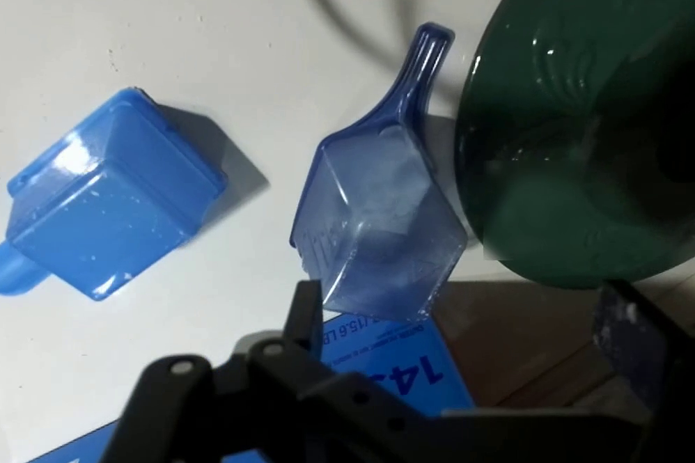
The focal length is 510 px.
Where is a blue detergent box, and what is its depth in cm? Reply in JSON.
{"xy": [397, 361], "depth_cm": 26.5}
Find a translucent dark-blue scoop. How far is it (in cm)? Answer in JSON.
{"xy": [379, 218], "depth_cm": 19.9}
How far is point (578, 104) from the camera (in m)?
0.251
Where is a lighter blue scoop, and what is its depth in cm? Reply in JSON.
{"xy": [104, 199], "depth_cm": 19.3}
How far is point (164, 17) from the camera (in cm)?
20.5
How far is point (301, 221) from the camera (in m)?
0.260
